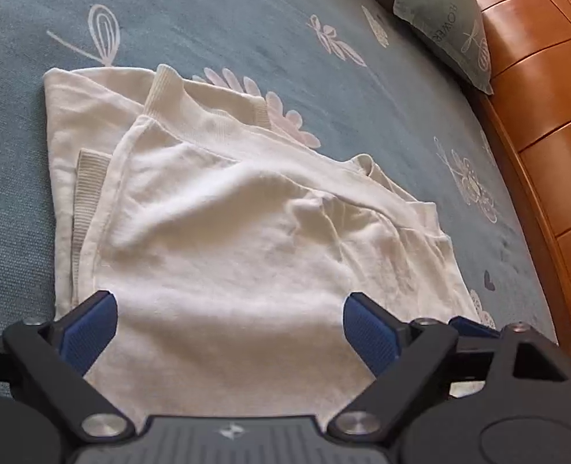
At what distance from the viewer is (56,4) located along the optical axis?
0.23 meters

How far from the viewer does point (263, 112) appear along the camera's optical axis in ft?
1.08

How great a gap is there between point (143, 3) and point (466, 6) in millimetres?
1010

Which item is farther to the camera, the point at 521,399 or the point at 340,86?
the point at 340,86

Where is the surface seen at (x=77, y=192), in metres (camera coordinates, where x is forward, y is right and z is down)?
(0.186, -0.097, -0.018)

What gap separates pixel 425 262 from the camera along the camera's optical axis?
1.376ft

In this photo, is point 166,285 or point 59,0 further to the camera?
point 59,0

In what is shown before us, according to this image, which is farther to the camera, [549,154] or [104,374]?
[549,154]

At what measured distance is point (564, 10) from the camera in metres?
1.04

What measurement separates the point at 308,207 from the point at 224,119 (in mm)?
85

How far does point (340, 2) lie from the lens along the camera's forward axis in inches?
27.51

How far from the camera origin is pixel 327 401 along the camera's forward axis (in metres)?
0.26

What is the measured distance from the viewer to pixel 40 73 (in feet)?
0.67

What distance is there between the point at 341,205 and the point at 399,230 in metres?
0.10

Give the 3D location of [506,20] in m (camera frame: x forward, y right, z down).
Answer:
(1.149, 0.746, -0.659)

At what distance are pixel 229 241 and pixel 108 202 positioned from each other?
0.08m

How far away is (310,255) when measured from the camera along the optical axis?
0.29m

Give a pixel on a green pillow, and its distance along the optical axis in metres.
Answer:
(449,33), 0.968 metres

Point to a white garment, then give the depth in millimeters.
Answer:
[236,222], 253 millimeters
